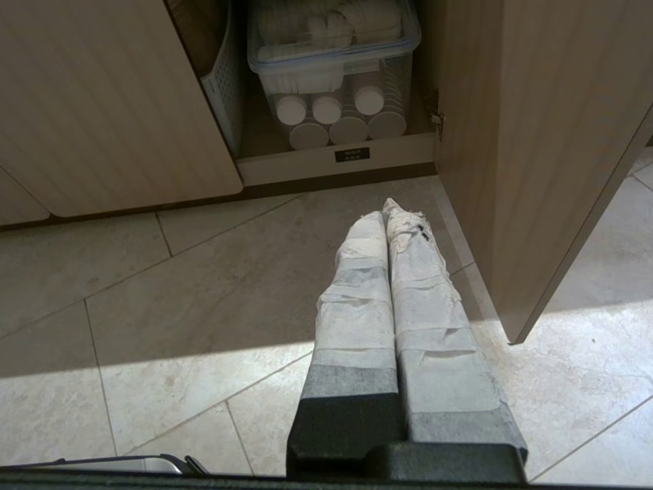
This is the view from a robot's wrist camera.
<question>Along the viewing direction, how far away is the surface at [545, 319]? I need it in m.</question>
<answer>Approx. 0.739 metres</answer>
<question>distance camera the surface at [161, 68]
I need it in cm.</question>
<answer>Approx. 69.4 centimetres</answer>
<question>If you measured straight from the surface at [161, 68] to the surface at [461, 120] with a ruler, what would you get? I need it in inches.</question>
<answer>Approx. 18.9 inches</answer>
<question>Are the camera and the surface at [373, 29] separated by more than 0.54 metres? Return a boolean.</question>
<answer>True</answer>
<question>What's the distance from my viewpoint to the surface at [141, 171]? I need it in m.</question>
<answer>Approx. 0.877 metres</answer>
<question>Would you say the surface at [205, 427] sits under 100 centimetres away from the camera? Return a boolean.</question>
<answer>True</answer>
